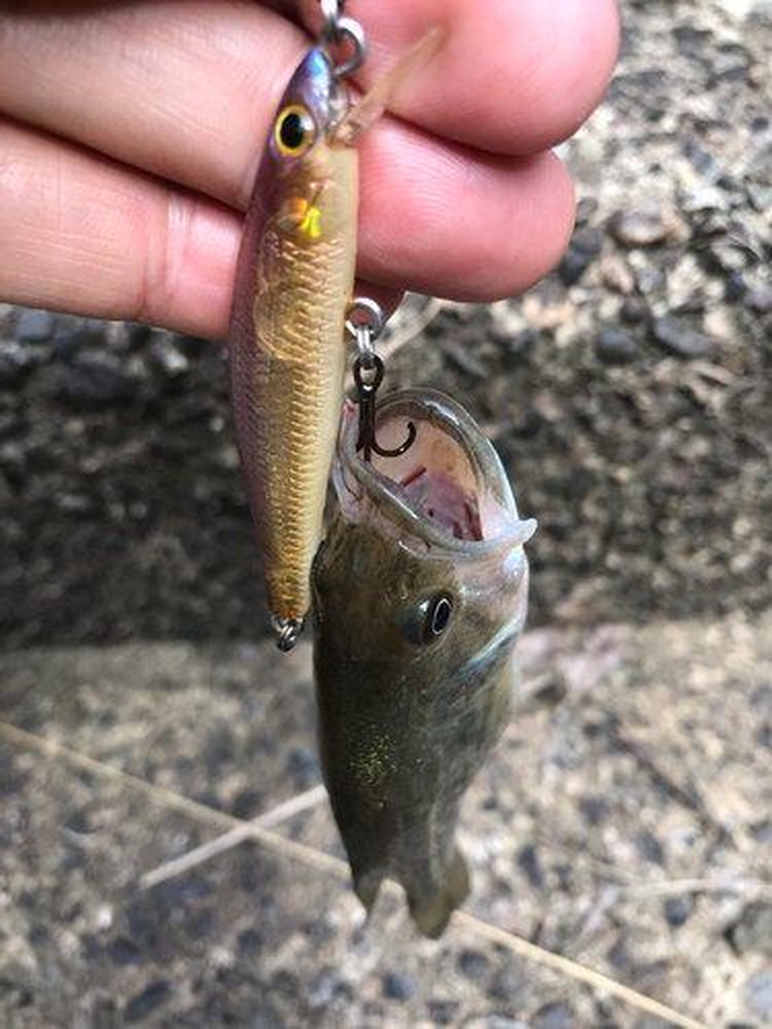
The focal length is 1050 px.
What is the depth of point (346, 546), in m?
0.120
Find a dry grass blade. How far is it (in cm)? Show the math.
Location: (233, 838)
Opposite edges: (141, 885), (326, 791)
Apparent size = √((326 - 141)² + (885 - 791)²) = 208 px
Real size ≈ 4.1 cm
Depth = focal length · real size / apparent size = 1050 · 4.1 / 208 = 20.7 cm
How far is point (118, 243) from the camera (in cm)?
13.4
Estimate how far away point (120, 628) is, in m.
0.229
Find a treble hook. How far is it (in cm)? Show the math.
Location: (369, 412)
Opposite edges: (357, 359), (383, 455)
Apparent size = √((383 - 357)² + (455 - 359)²) = 99 px
Real size ≈ 1.1 cm
Depth = focal length · real size / apparent size = 1050 · 1.1 / 99 = 11.7 cm
